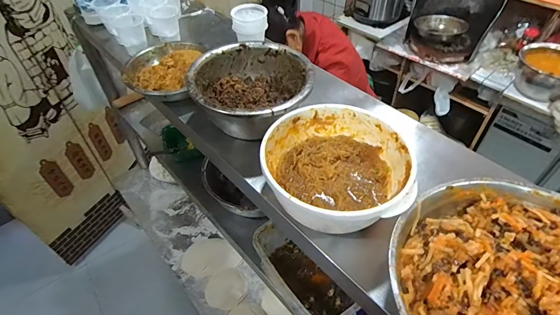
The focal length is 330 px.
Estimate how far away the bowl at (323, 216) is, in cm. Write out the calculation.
Opposite edges: (261, 168), (417, 168)
True span ≈ 19.6 cm
Apparent span = 417 − 261 = 156 px
Depth = focal length × true span / apparent span = 330 × 19.6 / 156 = 41.5 cm
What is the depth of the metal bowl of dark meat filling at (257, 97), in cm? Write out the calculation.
Opposite edges: (186, 87), (313, 87)
True span ≈ 20.1 cm
Apparent span = 313 − 186 = 127 px
Depth = focal length × true span / apparent span = 330 × 20.1 / 127 = 52.2 cm
